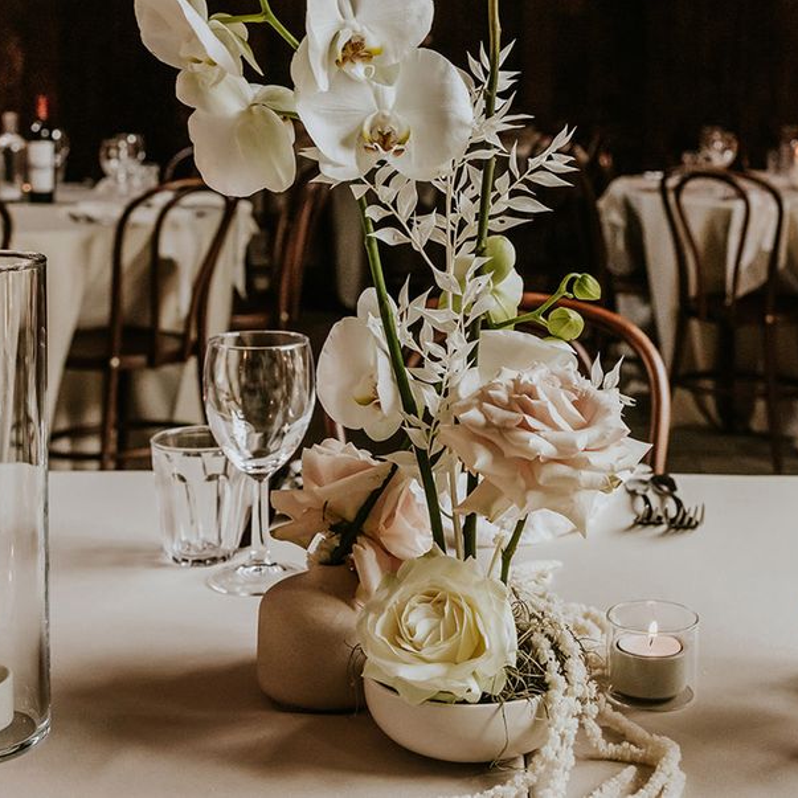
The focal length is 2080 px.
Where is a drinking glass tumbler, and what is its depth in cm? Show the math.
Position in the image: (197, 496)
Edges: (183, 428), (211, 564)
Size in the image = sqrt((211 - 183)**2 + (564 - 428)**2) = 139 px
Real size ~ 9.5 cm
Depth = focal length * real size / size in the image = 2080 * 9.5 / 139 = 142.2 cm
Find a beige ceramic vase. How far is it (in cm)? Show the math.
Position in the image: (310, 641)
Edges: (310, 709), (311, 565)
Size in the image = sqrt((311 - 310)**2 + (709 - 565)**2) = 144 px
Real size ~ 7.9 cm
Depth = focal length * real size / size in the image = 2080 * 7.9 / 144 = 114.1 cm
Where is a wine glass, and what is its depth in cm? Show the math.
Position in the image: (257, 429)
Edges: (252, 593), (262, 331)
Size in the image = sqrt((262 - 252)**2 + (593 - 331)**2) = 262 px
Real size ~ 17.1 cm
Depth = focal length * real size / size in the image = 2080 * 17.1 / 262 = 135.8 cm
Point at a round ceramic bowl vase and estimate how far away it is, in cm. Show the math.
Position in the image: (458, 725)
Edges: (371, 713), (545, 737)
Size in the image = sqrt((545 - 371)**2 + (737 - 713)**2) = 176 px
Real size ~ 9.1 cm
Depth = focal length * real size / size in the image = 2080 * 9.1 / 176 = 107.5 cm
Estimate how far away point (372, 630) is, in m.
1.053
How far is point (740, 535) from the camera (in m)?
1.458
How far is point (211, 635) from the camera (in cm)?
125.8
